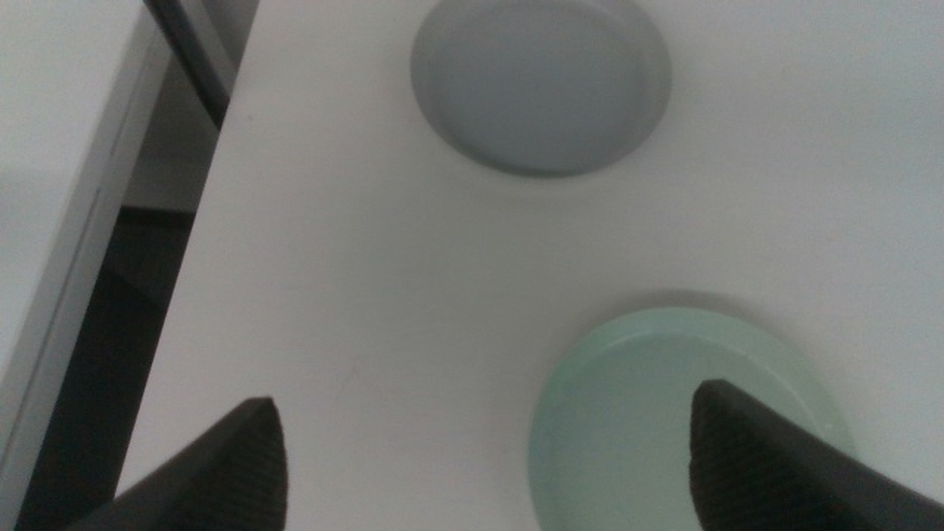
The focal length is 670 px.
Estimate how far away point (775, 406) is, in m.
0.402
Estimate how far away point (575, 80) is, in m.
0.505
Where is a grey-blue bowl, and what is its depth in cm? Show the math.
Pixel: (542, 77)
Opposite edges: (415, 88), (670, 88)
Apparent size = 670 - 415 = 255 px
True size ≈ 19.0 cm
Depth = focal length · true size / apparent size = 670 · 19.0 / 255 = 49.9 cm
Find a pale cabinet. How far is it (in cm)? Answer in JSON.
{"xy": [59, 164], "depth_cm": 46.1}
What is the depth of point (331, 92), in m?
0.499
